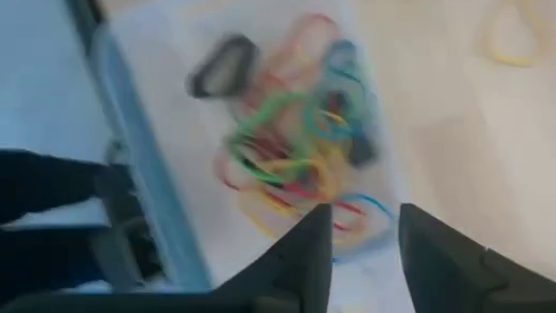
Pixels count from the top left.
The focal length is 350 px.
### How far is it, along the gripper's heading, from the fingertips to the bin at pixel [154, 34]?
A. 8.5 cm
B. 18.4 cm
B. 18.4 cm

### What planar nudge makes the fingers point straight at the bin at pixel [154, 34]?
A. 14.1 cm right, then 5.4 cm up
B. 14.1 cm left, then 5.4 cm down
C. 14.1 cm right, then 5.4 cm down
D. 14.1 cm left, then 5.4 cm up
D. 14.1 cm left, then 5.4 cm up

